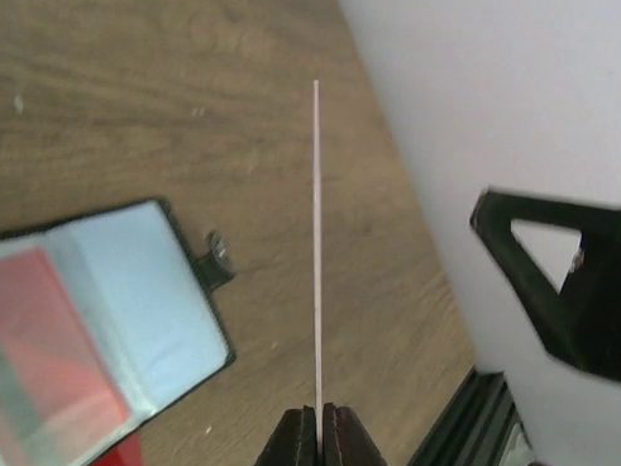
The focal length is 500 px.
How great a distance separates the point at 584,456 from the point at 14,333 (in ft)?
2.213

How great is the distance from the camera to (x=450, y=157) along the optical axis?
64.9 cm

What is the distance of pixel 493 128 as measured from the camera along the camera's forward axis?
2.027 ft

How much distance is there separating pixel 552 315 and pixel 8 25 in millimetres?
285

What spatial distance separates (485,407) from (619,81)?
1.294ft

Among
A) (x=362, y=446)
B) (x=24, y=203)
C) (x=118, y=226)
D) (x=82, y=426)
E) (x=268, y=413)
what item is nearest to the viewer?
(x=362, y=446)

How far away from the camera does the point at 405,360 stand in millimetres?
460

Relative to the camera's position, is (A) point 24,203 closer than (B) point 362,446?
No

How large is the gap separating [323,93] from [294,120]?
0.084m

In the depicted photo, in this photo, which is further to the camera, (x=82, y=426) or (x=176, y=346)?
(x=176, y=346)

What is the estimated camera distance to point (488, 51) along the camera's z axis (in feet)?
2.001

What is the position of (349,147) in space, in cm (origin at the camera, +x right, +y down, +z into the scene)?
(4.1, -8.8, 51.8)

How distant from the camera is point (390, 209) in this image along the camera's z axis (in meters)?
0.545

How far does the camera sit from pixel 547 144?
589 millimetres

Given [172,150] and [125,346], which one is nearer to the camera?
[125,346]

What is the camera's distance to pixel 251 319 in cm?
31.6

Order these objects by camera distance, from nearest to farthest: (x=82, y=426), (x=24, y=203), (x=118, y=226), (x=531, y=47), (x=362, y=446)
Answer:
1. (x=362, y=446)
2. (x=82, y=426)
3. (x=24, y=203)
4. (x=118, y=226)
5. (x=531, y=47)

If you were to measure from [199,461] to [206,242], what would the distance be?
12.7cm

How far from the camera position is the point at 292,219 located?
0.393 meters

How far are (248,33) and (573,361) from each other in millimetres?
368

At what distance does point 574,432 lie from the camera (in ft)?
2.012

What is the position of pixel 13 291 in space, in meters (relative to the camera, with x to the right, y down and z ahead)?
(-0.120, 0.024, 0.199)

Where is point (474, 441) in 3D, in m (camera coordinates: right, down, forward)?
(0.175, 0.221, 0.512)
